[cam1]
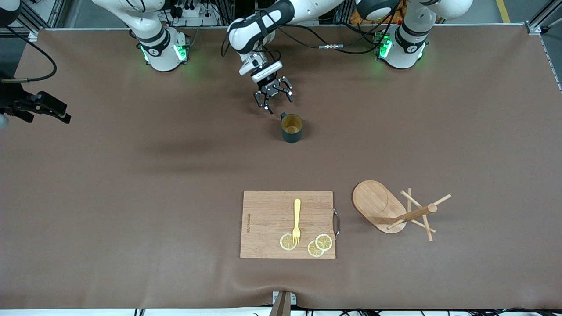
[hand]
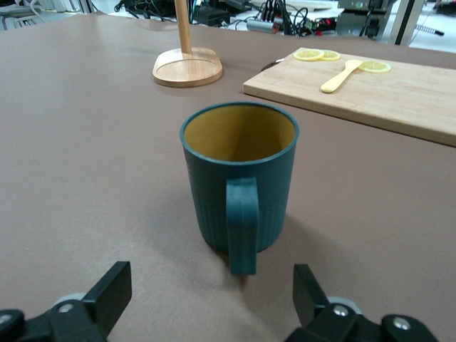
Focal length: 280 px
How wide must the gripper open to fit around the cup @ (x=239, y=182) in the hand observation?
7.1 cm or so.

